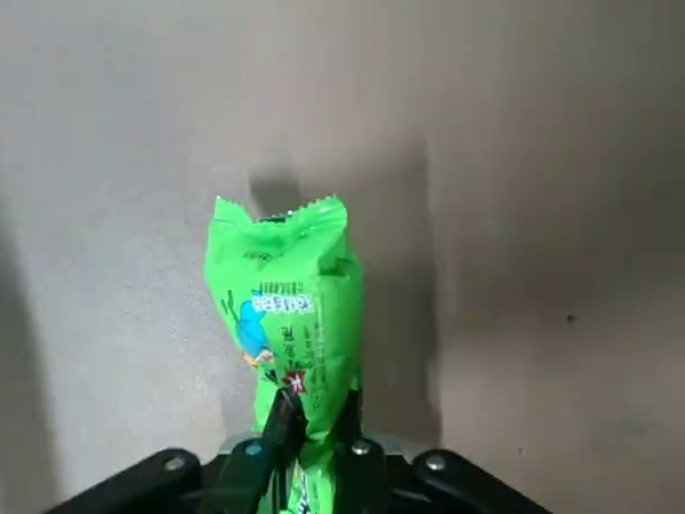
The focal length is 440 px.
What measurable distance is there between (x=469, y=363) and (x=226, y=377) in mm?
100

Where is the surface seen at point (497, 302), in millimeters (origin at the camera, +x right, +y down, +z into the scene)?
(56, 16, 160)

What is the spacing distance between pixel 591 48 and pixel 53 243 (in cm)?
21.7

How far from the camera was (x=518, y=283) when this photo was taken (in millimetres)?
157

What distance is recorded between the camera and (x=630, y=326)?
0.503 feet

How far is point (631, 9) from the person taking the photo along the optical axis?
0.134 m

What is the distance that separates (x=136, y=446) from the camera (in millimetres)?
203

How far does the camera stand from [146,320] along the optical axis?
0.188 meters

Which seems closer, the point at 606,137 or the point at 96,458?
the point at 606,137

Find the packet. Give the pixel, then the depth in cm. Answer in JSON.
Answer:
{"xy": [285, 298], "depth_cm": 11.2}

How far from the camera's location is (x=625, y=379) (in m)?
0.158

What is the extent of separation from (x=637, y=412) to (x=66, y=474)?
0.829 feet

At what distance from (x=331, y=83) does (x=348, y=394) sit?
0.105 metres

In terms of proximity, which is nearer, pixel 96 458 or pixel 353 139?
pixel 353 139

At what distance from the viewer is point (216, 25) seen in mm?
157

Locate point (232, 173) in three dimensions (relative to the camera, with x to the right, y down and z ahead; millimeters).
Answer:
(-42, -32, 167)

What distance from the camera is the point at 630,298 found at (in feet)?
0.497

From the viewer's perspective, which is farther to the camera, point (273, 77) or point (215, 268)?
point (273, 77)
